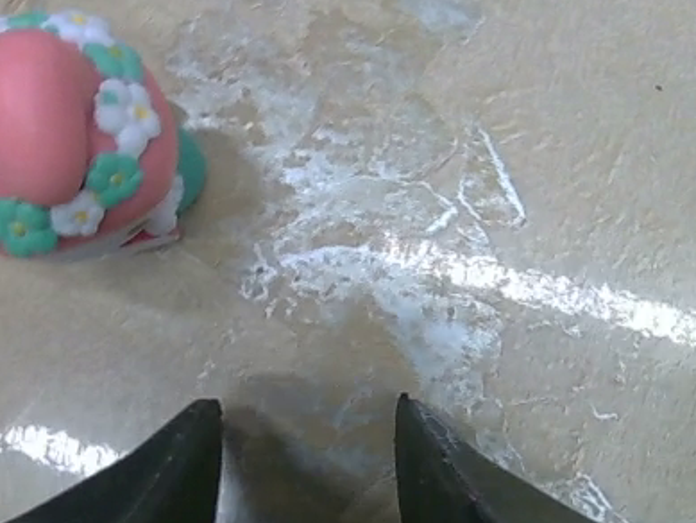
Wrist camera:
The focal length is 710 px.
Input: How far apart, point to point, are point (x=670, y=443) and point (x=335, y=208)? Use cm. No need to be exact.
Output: The distance is about 9 centimeters.
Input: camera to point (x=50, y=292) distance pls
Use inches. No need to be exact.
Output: It's about 6 inches away.
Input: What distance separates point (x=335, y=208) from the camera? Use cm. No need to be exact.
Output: It's 16 centimeters away.
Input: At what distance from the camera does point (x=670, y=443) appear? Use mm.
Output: That's 147 millimeters.
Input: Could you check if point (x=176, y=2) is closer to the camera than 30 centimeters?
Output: Yes
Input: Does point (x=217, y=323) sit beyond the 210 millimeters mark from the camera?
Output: No
